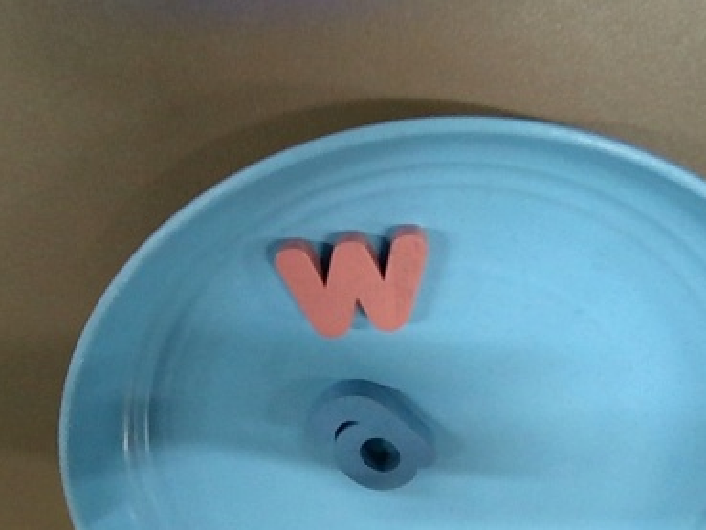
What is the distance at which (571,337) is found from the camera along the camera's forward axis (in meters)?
0.186

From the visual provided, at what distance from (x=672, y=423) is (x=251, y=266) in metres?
0.118

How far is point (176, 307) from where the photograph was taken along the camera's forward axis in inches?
7.19

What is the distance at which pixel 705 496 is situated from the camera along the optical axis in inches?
7.76

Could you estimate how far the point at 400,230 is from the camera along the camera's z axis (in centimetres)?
17.5

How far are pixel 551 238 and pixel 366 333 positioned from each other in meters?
0.052

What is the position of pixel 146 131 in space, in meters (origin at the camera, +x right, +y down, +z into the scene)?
(-0.048, -0.031, 0.176)

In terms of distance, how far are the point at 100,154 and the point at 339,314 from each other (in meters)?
0.068

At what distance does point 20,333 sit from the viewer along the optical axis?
20.0 cm

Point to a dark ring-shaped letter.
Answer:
(374,437)

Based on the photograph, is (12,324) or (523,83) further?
(12,324)

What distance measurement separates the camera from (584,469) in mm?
200

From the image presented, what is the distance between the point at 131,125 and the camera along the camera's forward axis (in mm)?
176

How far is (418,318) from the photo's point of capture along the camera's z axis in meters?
0.187

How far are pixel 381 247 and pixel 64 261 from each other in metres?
0.081

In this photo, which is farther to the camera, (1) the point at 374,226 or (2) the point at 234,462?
(2) the point at 234,462

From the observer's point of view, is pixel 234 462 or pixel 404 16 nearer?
pixel 404 16

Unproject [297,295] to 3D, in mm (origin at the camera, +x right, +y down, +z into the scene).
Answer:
(-13, 8, 178)
